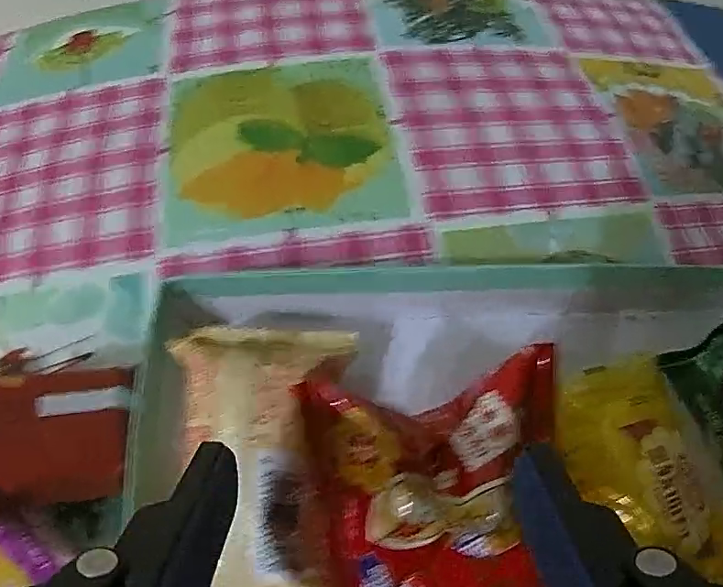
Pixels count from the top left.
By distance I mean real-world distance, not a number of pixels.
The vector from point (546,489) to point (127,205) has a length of 22.8 centimeters.
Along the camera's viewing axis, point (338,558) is 14.2 centimeters out.
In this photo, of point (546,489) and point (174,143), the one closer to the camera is point (546,489).
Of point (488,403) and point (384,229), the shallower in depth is point (488,403).
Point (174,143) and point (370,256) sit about 11.9 centimeters from each other.
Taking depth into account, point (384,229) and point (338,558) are 14.9 centimeters apart.
